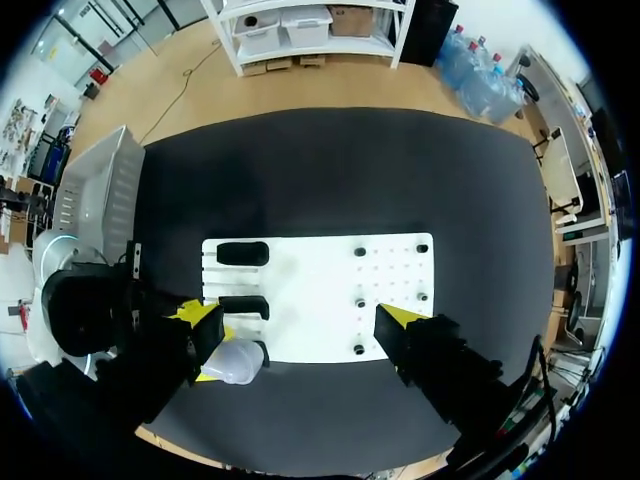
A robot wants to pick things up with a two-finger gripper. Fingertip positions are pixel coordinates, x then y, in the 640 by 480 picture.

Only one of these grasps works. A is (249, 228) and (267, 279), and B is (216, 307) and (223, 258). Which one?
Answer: A

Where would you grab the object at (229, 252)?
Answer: [[247, 234], [247, 274]]

